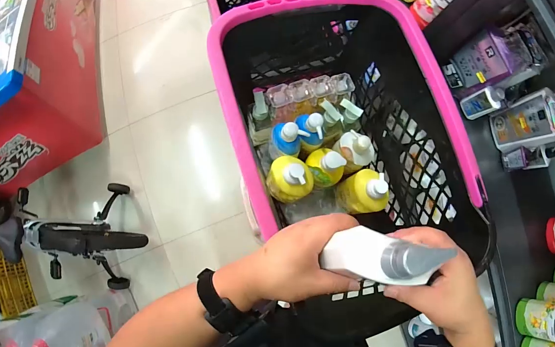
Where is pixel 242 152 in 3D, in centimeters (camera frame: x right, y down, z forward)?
(-4.8, -2.9, 41.6)

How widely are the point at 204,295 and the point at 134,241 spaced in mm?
912

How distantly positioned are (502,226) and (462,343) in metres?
0.375

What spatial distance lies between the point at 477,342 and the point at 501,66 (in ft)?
1.490

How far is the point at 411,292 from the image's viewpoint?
27.0 cm

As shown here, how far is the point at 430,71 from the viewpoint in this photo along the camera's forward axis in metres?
0.469

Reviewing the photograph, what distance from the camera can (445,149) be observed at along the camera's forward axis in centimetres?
48.9

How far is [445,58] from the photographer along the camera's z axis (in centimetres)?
52.9

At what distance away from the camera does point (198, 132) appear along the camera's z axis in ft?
5.848

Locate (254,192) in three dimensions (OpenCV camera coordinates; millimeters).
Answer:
(-30, 25, 408)

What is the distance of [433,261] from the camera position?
0.230 metres

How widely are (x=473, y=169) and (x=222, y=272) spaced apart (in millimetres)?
426

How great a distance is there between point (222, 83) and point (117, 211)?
106.4 cm

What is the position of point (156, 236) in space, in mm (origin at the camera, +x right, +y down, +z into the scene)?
(-530, 253, 1227)

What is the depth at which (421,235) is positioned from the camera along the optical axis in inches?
10.65

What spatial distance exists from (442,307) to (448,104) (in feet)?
1.161

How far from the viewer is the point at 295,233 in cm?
30.9

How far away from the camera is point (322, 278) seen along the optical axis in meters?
0.300
